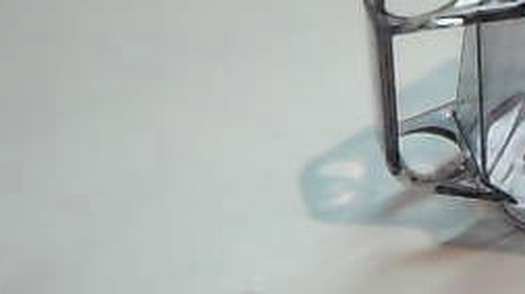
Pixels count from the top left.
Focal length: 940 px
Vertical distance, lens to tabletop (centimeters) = 26.0
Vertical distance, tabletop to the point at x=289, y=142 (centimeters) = 0.0
